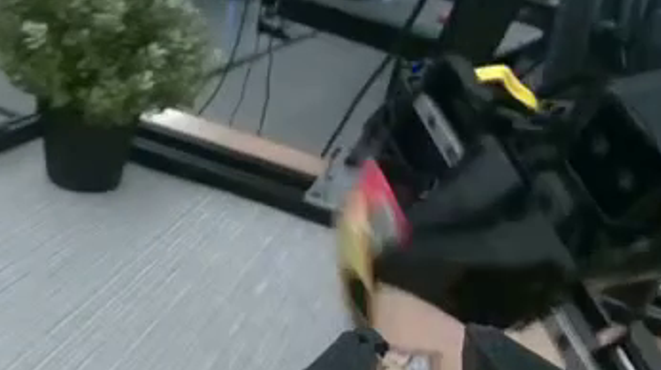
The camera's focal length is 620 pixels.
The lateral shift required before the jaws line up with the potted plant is 209 mm left.
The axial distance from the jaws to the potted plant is 370 mm.
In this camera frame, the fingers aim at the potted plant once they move up.
